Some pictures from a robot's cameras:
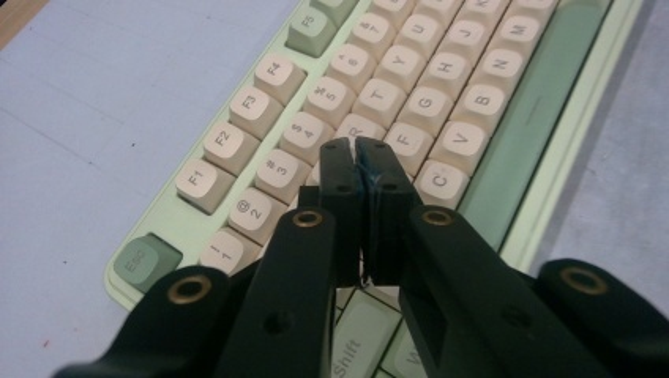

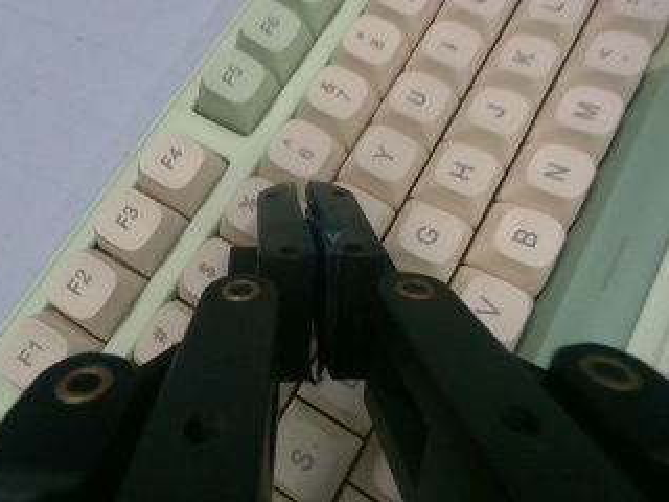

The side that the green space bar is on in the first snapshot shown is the right.
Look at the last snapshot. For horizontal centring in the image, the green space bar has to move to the left.
